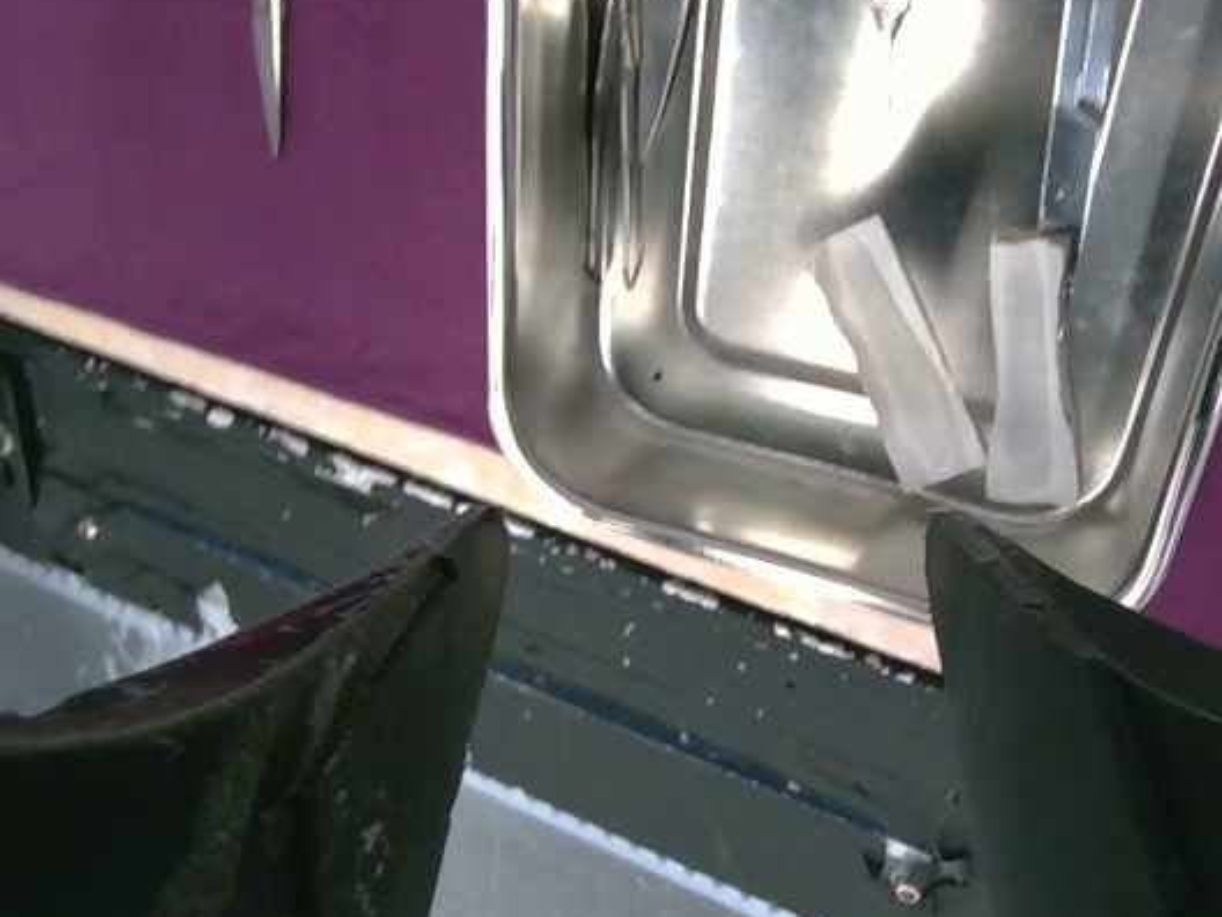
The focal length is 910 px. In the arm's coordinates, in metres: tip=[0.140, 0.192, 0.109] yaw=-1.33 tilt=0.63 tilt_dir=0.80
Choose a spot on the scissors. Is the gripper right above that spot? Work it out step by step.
Scissors: at (269, 8)
Where the gripper would land: (853, 360)
Error right in the image ≈ -0.177 m
Error up in the image ≈ 0.086 m
Image right, in the arm's axes = (cos(yaw), sin(yaw)) = (cos(-1.33), sin(-1.33)) = (0.238, -0.971)
Image up, in the arm's axes = (-sin(yaw), cos(yaw)) = (0.971, 0.238)
Move = error right × image right + error up × image up = -0.177 × (0.238, -0.971) + 0.086 × (0.971, 0.238) = (0.041, 0.192) m
Target = tip + move = (0.140, 0.192) + (0.041, 0.192) = (0.181, 0.384) m
Distance to move = √(0.041² + 0.192²) = 0.196 m
Lined up (within 0.02 m)? 0.196 ≥ 0.02, so no
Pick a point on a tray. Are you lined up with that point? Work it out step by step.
Tray: at (681, 392)
Where the gripper would land: (853, 360)
Error right in the image ≈ -0.049 m
Error up in the image ≈ -0.016 m
Image right, in the arm's axes = (cos(yaw), sin(yaw)) = (cos(-1.33), sin(-1.33)) = (0.238, -0.971)
Image up, in the arm's axes = (-sin(yaw), cos(yaw)) = (0.971, 0.238)
Move = error right × image right + error up × image up = -0.049 × (0.238, -0.971) + (-0.016) × (0.971, 0.238) = (-0.027, 0.044) m
Target = tip + move = (0.140, 0.192) + (-0.027, 0.044) = (0.113, 0.236) m
Distance to move = √((-0.027)² + 0.044²) = 0.052 m
Lined up (within 0.02 m)? 0.052 ≥ 0.02, so no
